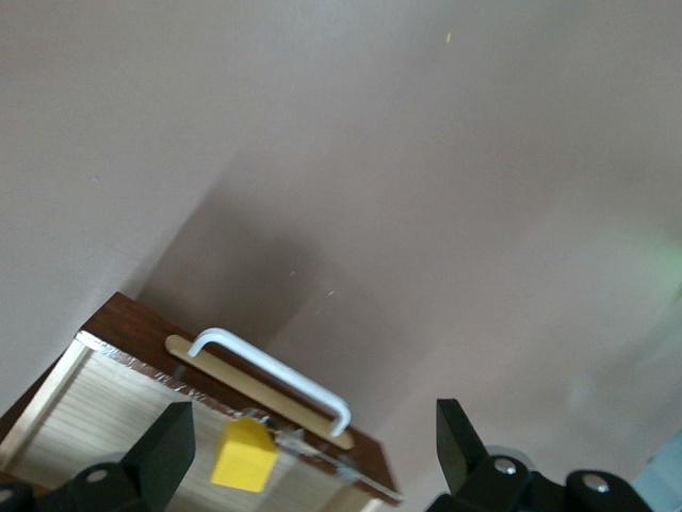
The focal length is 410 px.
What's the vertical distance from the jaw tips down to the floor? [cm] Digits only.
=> 33.7
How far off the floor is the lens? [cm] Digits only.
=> 47.2
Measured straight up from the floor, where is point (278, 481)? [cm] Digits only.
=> 12.8
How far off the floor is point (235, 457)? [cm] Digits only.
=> 17.7
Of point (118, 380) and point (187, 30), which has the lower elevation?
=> point (187, 30)
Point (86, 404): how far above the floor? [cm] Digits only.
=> 12.8
